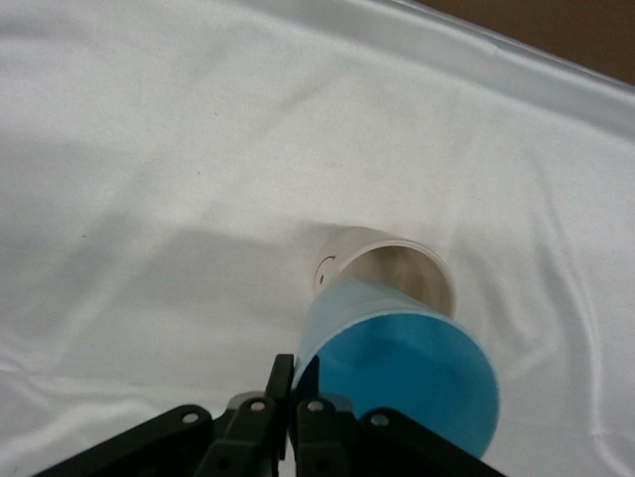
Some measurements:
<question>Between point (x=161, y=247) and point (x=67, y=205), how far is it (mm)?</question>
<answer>approx 74 mm</answer>
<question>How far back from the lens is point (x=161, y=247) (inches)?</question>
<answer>About 11.9 in from the camera.</answer>
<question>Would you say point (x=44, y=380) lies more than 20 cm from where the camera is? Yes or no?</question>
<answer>Yes</answer>
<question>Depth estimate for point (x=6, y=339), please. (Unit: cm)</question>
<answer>It's roughly 29.7 cm from the lens.</answer>
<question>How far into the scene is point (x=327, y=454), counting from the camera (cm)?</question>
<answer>Its depth is about 8.9 cm.</answer>
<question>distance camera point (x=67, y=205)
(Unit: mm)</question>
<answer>It's 287 mm away.</answer>
